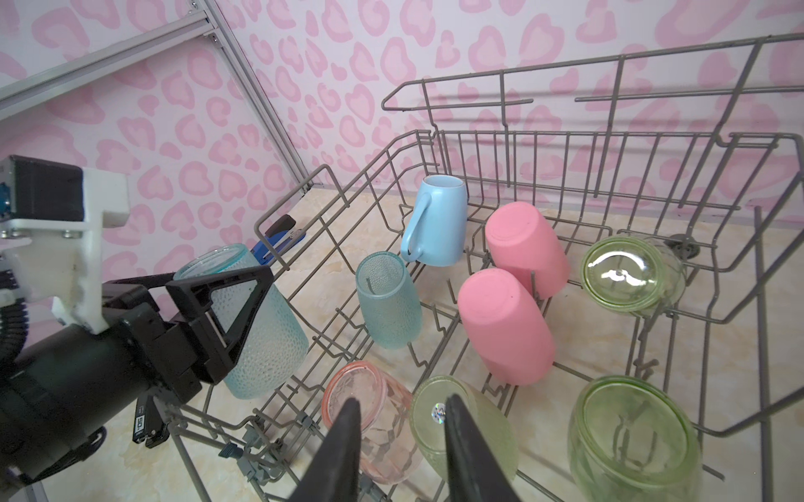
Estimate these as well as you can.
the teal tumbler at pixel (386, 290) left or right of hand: left
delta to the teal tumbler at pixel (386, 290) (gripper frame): 1.1 centimetres left, then 8.4 centimetres down, then 19.4 centimetres forward
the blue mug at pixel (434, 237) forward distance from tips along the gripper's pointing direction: 28.6 centimetres
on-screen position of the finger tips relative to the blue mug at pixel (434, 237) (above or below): below
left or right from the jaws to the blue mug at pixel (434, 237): right
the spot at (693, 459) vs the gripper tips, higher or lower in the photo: lower
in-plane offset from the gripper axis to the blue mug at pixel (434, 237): 5.0 centimetres right, then 6.6 centimetres down
